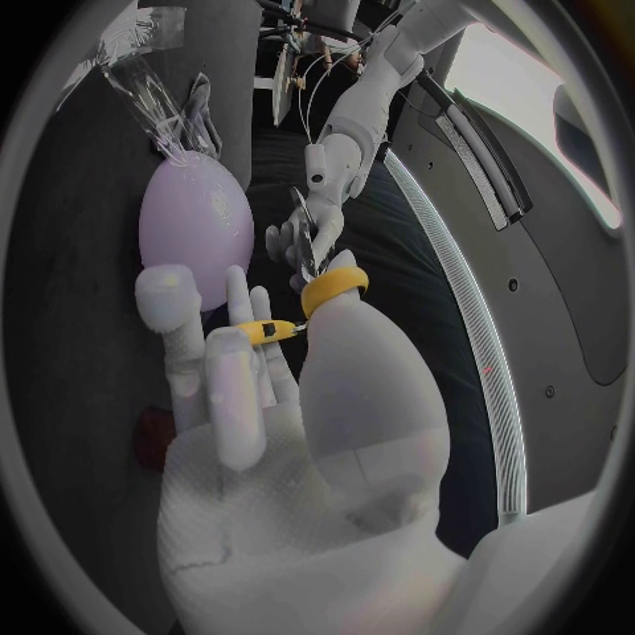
Give the pixel coordinates of the balloon.
=> column 196, row 225
Is it the spot at column 455, row 208 or the spot at column 417, row 232 that's closer to the camera?
=> the spot at column 455, row 208
How far is the spot at column 380, row 250 away from the spot at column 453, row 356? Round it.
=> approx. 0.8 metres
